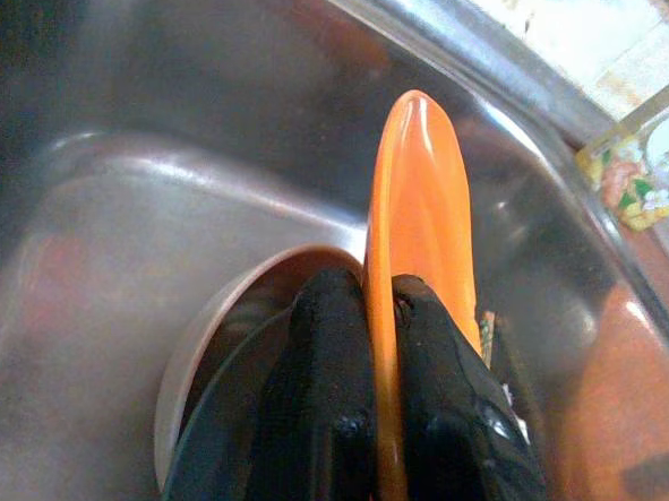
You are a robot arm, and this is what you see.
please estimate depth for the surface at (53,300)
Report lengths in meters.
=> 0.225 m.
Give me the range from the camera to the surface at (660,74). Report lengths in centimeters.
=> 42.1 cm.
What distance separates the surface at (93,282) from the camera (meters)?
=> 0.240 m.
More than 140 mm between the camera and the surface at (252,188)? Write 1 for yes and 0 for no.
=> 1
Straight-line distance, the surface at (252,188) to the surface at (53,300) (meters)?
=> 0.144 m.
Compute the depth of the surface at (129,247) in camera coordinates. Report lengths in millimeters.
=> 261 mm.
